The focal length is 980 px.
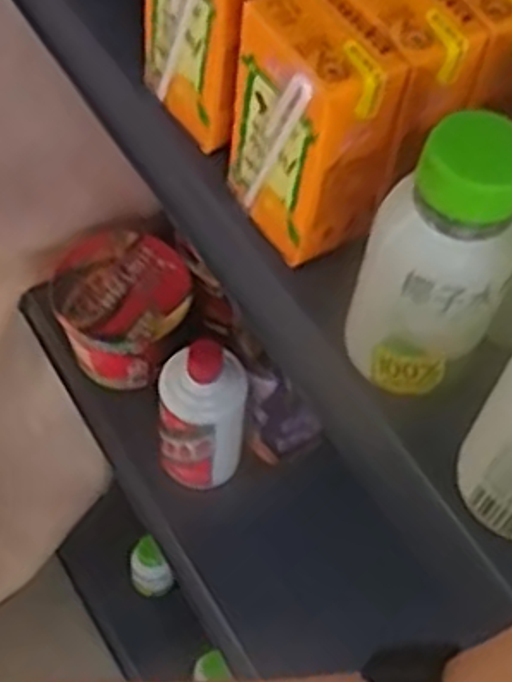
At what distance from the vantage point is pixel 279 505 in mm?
1155

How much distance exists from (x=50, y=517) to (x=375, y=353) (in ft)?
3.235

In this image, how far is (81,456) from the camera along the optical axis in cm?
129.3

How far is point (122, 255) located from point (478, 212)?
2.151 ft

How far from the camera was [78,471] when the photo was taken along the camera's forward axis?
130.3 centimetres

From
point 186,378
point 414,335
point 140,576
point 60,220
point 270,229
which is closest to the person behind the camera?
point 414,335

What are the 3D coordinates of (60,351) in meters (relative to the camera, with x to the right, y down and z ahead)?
(-0.217, 0.014, 1.093)

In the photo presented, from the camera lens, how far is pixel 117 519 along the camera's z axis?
1.371m

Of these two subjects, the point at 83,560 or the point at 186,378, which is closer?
the point at 186,378

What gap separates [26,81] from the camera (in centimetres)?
84.8

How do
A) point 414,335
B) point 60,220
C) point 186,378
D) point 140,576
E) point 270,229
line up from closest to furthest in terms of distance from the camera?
point 414,335
point 270,229
point 186,378
point 60,220
point 140,576

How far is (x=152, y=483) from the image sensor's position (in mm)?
1152

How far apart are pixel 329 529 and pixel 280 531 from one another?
0.058 metres

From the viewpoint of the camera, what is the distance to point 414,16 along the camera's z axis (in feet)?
1.404

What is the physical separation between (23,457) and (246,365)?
43.2 cm

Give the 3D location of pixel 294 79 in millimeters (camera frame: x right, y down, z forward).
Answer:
(15, -103, 406)

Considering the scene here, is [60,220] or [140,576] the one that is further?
[140,576]

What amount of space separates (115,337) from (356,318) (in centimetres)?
54.8

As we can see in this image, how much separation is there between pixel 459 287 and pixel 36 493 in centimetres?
99.3

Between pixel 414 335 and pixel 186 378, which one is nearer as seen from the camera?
pixel 414 335

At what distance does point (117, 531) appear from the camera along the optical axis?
1.370 meters

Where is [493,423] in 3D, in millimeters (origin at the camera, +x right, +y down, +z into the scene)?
(91, 32, 374)

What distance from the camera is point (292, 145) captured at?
0.437 metres
